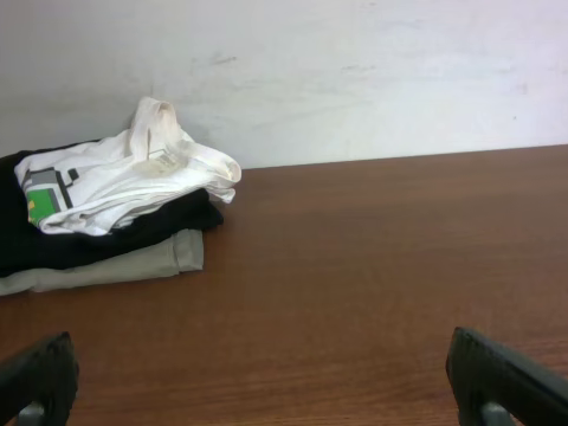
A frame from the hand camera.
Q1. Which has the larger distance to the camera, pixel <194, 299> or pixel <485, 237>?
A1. pixel <485, 237>

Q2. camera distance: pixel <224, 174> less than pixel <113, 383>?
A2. no

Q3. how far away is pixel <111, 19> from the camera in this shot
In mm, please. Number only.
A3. 510

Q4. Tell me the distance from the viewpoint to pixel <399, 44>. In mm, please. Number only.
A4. 557

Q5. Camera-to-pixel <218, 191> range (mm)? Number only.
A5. 458

